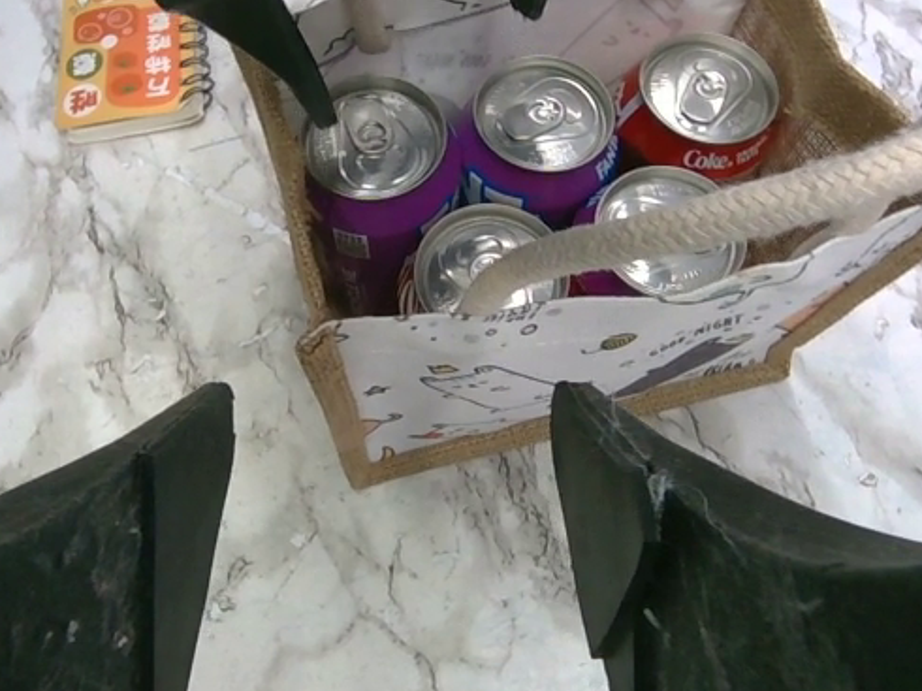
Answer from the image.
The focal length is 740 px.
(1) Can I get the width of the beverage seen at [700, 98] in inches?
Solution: 2.3 inches
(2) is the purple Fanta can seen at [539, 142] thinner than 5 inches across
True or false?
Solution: true
